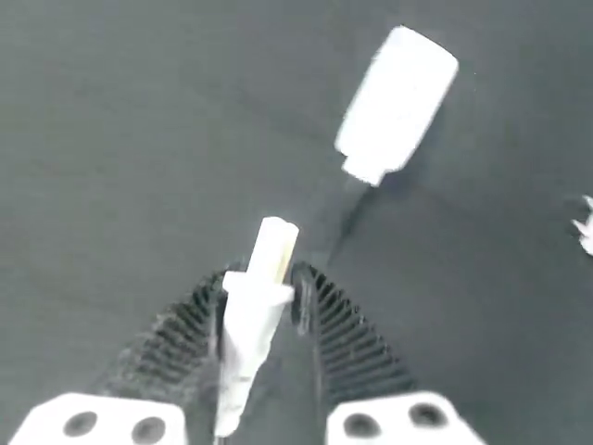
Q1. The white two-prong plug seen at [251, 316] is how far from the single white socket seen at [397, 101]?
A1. 106 millimetres

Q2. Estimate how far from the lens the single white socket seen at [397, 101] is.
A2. 167 millimetres

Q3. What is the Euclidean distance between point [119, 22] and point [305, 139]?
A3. 90 millimetres

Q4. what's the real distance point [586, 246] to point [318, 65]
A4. 147 millimetres

